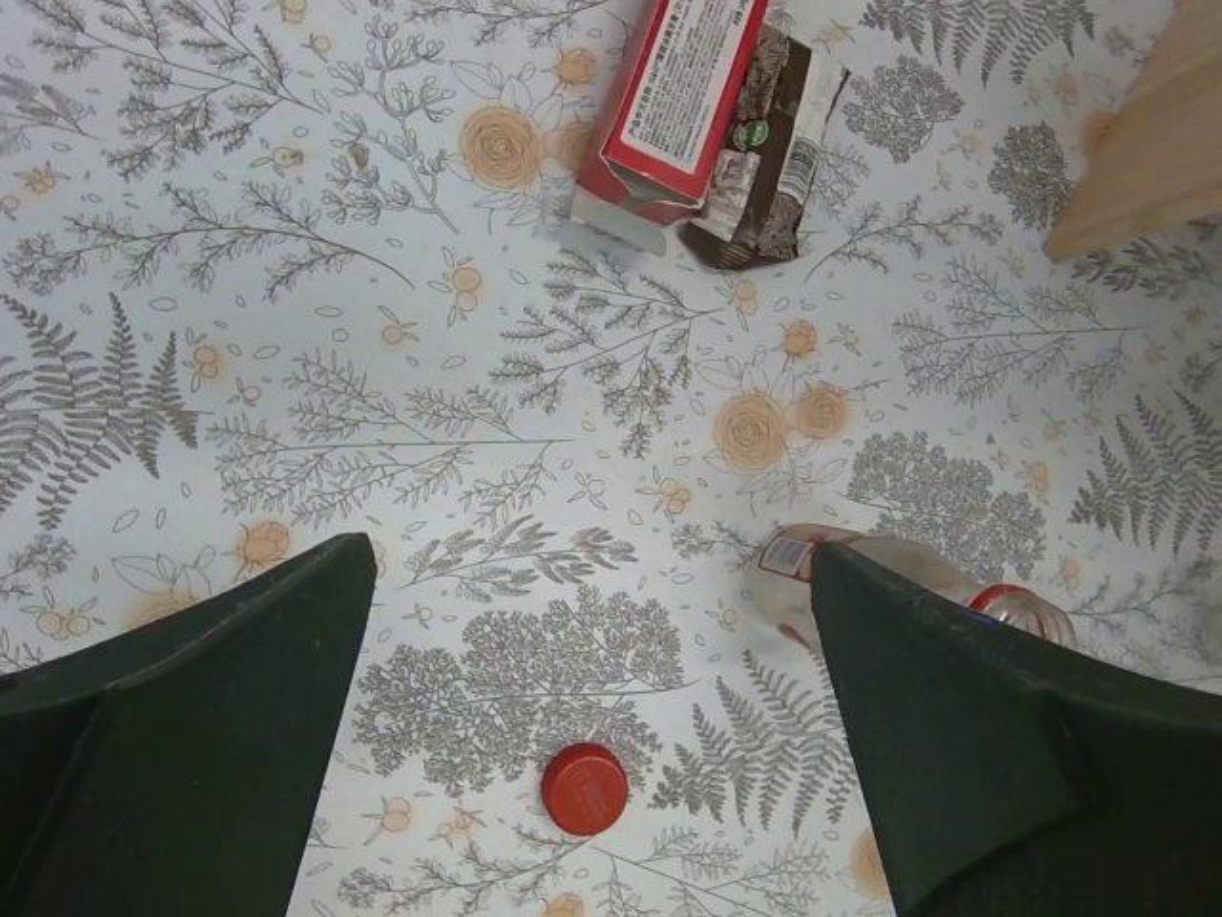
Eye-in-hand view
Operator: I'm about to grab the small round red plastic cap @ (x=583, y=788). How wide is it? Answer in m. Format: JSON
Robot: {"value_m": 0.040}
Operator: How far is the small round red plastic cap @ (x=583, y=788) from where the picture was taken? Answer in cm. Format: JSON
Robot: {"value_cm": 34.3}
